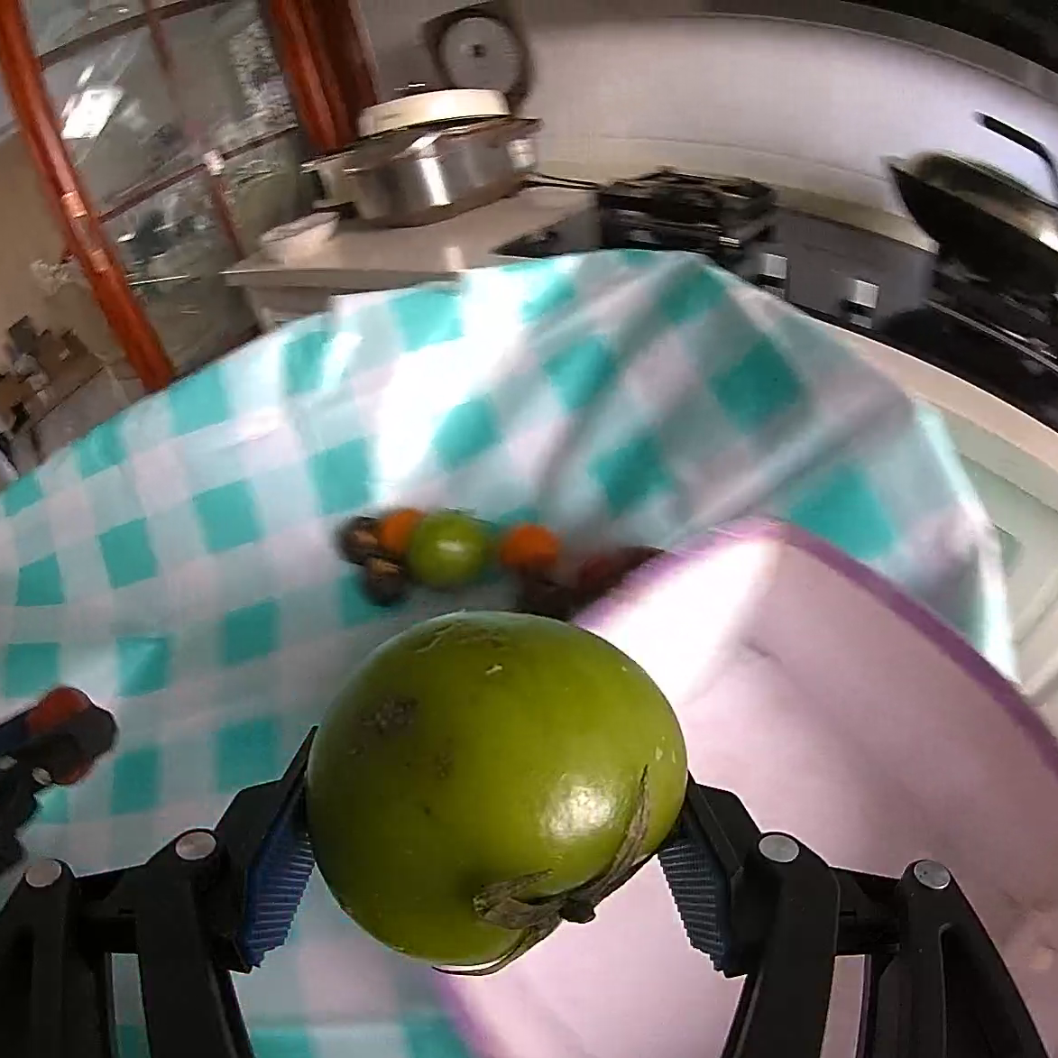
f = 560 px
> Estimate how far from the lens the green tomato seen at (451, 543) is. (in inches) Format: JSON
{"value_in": 15.6}
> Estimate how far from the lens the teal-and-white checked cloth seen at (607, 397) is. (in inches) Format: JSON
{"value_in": 16.0}
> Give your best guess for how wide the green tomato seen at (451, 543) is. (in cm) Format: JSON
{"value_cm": 6.1}
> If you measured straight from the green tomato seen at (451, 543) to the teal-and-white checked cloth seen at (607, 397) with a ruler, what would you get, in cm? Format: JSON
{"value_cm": 16.8}
